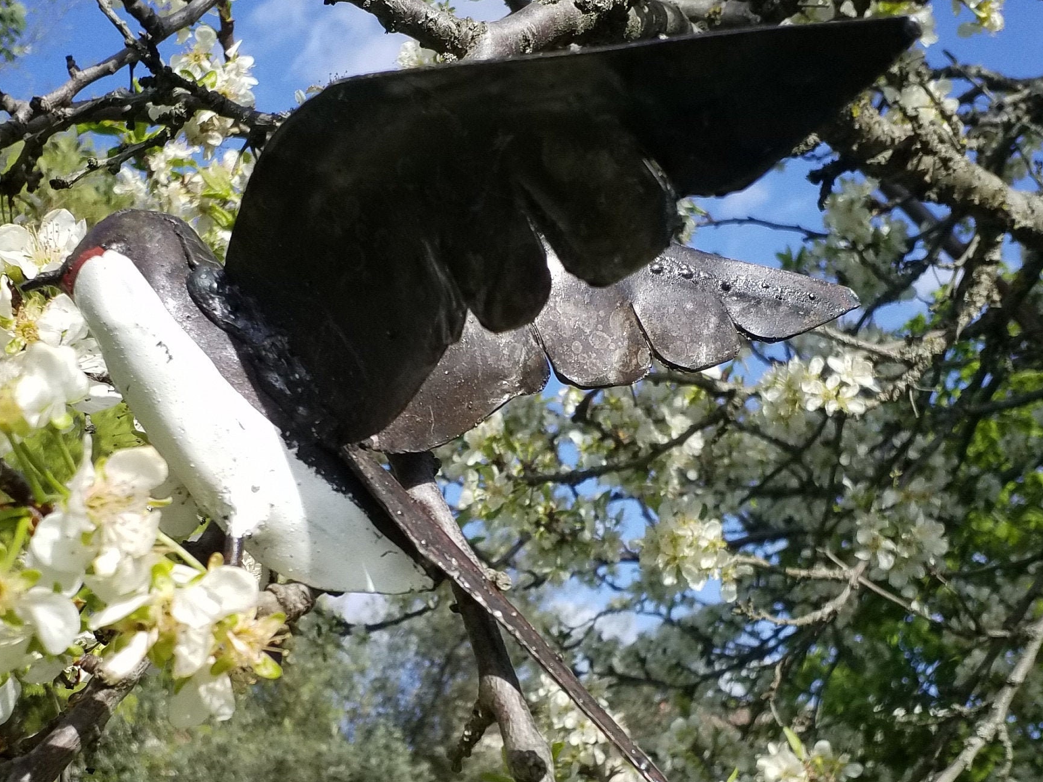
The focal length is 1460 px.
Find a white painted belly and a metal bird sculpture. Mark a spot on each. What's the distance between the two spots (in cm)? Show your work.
White painted belly: at (231, 444), depth ≈ 37.8 cm
Metal bird sculpture: at (456, 291), depth ≈ 37.5 cm
Offset in the image plane ≈ 7.0 cm
Depth offset = 37.8 − 37.5 = 0.3 cm
Straight-line distance = √(offset in the image plane² + depth offset²) = √(7.0² + 0.3²) = 7.0 cm
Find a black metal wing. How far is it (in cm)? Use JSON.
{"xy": [501, 195], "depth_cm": 35.0}
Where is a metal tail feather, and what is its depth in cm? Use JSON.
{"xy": [501, 613], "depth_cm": 36.2}
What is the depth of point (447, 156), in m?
0.342
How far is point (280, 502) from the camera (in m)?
0.384
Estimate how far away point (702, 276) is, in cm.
41.8
